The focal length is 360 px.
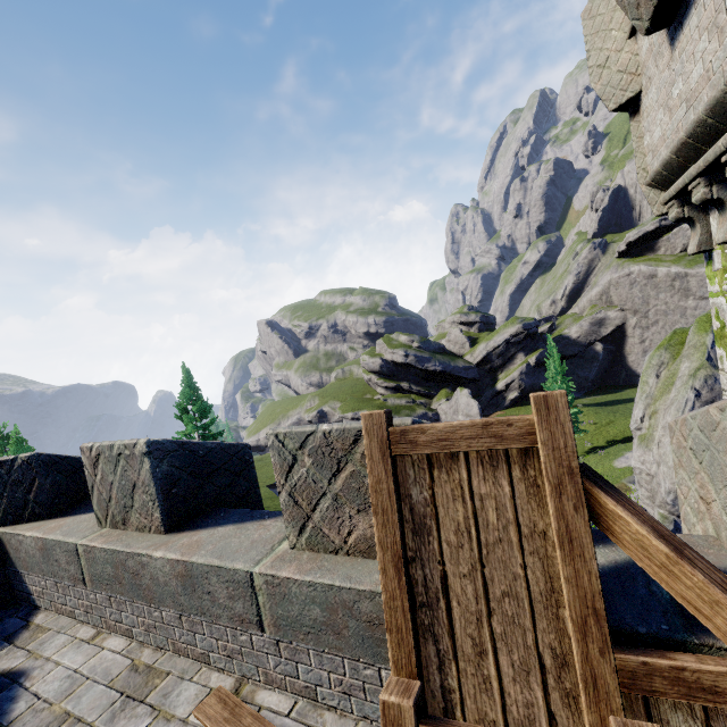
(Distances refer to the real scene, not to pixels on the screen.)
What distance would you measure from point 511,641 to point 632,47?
7.87 metres

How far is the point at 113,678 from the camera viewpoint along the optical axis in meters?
3.45

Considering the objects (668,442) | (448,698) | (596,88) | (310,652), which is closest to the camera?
(448,698)

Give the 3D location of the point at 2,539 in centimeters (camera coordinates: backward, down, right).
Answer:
(-505, 244, -501)

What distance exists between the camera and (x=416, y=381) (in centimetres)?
5906

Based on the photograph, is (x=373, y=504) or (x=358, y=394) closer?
(x=373, y=504)

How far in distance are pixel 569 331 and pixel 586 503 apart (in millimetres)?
65360

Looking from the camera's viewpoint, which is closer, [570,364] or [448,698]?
[448,698]

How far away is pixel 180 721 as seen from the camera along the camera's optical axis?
2889 mm

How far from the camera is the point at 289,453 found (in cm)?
298

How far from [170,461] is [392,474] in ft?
9.99

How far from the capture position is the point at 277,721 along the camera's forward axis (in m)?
2.73

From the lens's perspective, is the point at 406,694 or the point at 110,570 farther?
the point at 110,570

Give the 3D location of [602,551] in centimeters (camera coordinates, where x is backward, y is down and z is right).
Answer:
(-236, 122, 155)

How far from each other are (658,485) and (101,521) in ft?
68.1

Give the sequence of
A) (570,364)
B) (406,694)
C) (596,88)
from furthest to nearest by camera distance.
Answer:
(570,364)
(596,88)
(406,694)

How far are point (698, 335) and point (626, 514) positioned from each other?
77.6 feet

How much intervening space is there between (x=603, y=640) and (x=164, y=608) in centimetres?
373

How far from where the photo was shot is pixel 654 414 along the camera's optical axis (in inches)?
715

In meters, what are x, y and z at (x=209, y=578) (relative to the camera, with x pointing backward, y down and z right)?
(-3.15, 1.86, -1.33)

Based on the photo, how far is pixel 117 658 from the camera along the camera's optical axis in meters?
3.69

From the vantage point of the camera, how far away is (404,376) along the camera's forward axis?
58.8 m

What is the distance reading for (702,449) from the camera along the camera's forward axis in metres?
2.30
